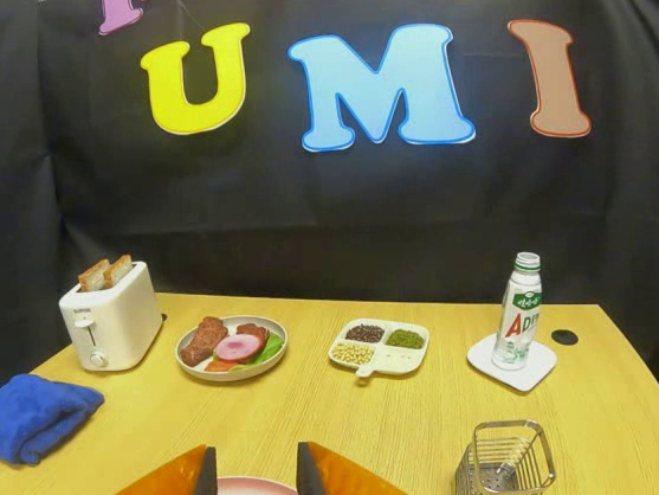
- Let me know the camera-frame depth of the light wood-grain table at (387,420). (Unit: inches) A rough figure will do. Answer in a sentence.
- The light wood-grain table at (387,420) lies at roughly 17 inches from the camera.
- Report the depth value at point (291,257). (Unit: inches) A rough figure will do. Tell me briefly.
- In camera coordinates, point (291,257) has a depth of 34 inches.
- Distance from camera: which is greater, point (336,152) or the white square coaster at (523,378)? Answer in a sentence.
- Between point (336,152) and the white square coaster at (523,378), the more distant from the lens is point (336,152).
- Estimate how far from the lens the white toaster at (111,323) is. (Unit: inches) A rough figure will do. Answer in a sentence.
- The z-distance from the camera to the white toaster at (111,323) is 20 inches.
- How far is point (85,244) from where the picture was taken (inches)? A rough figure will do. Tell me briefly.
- Point (85,244) is at a depth of 38 inches.
